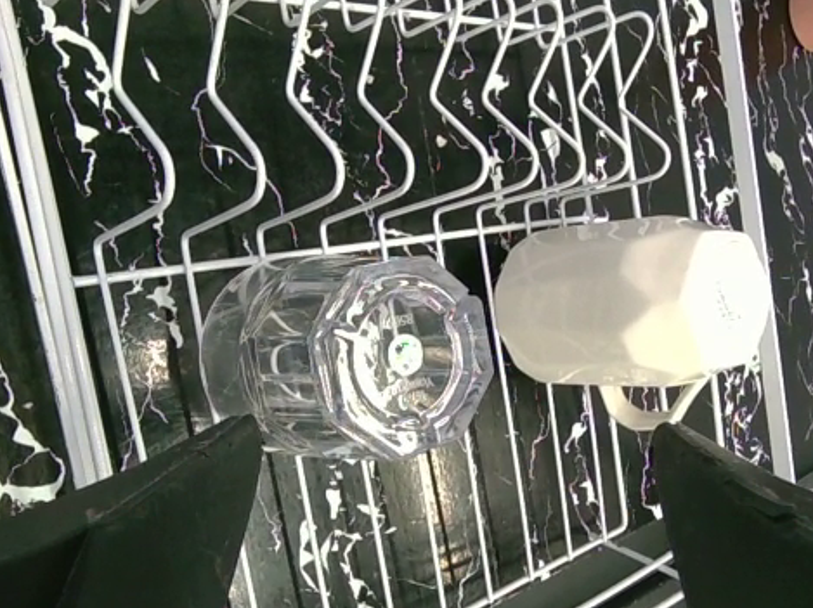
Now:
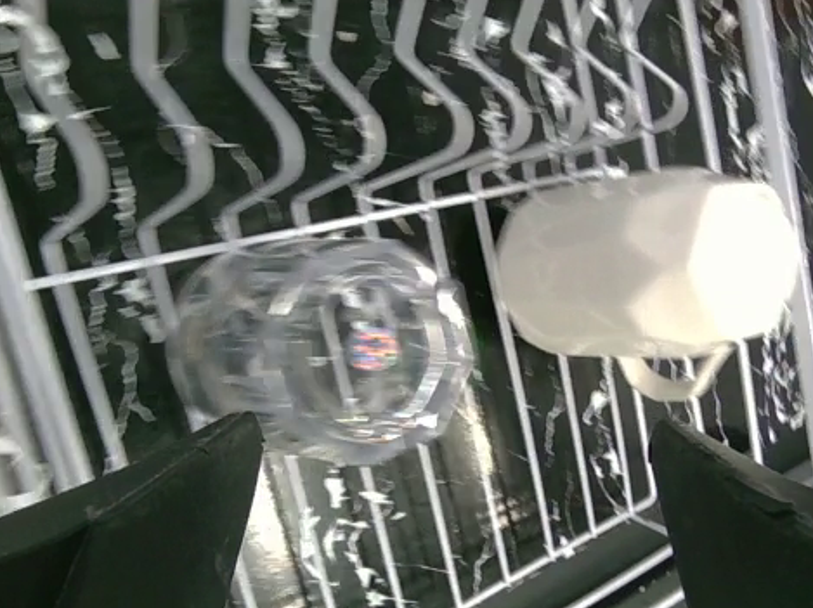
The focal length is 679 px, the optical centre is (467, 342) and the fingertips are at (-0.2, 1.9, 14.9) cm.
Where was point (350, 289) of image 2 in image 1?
[387, 299]
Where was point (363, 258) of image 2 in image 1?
[401, 272]
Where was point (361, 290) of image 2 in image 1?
[396, 300]
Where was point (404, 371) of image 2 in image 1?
[426, 377]
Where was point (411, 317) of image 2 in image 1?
[439, 328]
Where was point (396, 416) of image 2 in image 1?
[420, 416]
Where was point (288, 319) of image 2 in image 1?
[332, 322]
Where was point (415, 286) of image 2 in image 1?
[446, 300]
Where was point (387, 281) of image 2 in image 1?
[421, 294]
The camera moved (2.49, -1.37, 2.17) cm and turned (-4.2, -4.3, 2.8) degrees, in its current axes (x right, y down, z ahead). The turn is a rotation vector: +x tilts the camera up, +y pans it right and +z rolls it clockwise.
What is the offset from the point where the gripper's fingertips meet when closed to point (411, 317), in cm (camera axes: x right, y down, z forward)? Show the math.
Same point in image 1: (439, 328)
Lens distortion: small
Without the rotation = (439, 328) rotated by (4.2, 4.3, -2.8) degrees = (488, 278)
Shift in x = 488 − 411 = 77 px
Pixels from centre = 488 − 467 = 21 px
Depth = (focal length × move right − pixels from centre × move ahead) / shift = (679 × 2.49 − 21 × 2.17) / 77 = (1690.71 − 45.57) / 77 = 1645.14 / 77 = 21.4 cm
Right of the camera = (x − centre x) × depth / focal length = (411 − 467) × 21.4 / 679 = -1.8 cm
Down from the camera = (y − centre y) × depth / focal length = (317 − 342) × 21.4 / 679 = -0.8 cm
From the fingertips = (right, down, depth) − fingertips = (-1.8, -0.8, 21.4) − (-0.2, 1.9, 14.9) = (-1.6, -2.7, 6.5) cm
If I closed now, would that point be between the fingertips? no
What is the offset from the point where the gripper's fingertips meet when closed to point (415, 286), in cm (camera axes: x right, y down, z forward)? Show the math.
Same point in image 1: (446, 300)
Lens distortion: small
Without the rotation = (446, 300) rotated by (4.2, 4.3, -2.8) degrees = (494, 250)
Shift in x = 494 − 415 = 79 px
Pixels from centre = 494 − 467 = 27 px
Depth = (focal length × move right − pixels from centre × move ahead) / shift = (679 × 2.49 − 27 × 2.17) / 79 = (1690.71 − 58.59) / 79 = 1632.12 / 79 = 20.7 cm
Right of the camera = (x − centre x) × depth / focal length = (415 − 467) × 20.7 / 679 = -1.6 cm
Down from the camera = (y − centre y) × depth / focal length = (286 − 342) × 20.7 / 679 = -1.7 cm
From the fingertips = (right, down, depth) − fingertips = (-1.6, -1.7, 20.7) − (-0.2, 1.9, 14.9) = (-1.4, -3.6, 5.8) cm
If I closed now, would that point be between the fingertips? no
